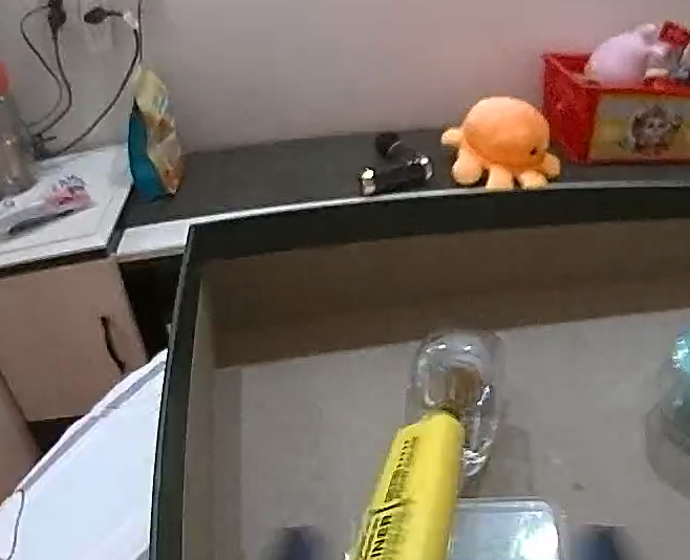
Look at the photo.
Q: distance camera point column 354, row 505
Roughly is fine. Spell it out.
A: two hundred five millimetres
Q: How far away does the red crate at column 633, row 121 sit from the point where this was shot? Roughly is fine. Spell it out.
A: one thousand ninety-one millimetres
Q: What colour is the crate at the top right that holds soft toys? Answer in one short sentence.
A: The crate is red.
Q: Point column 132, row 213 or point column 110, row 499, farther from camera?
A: point column 132, row 213
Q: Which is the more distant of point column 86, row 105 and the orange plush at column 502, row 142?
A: point column 86, row 105
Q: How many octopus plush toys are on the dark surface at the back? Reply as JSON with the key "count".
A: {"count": 1}
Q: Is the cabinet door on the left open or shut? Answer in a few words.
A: It is shut.
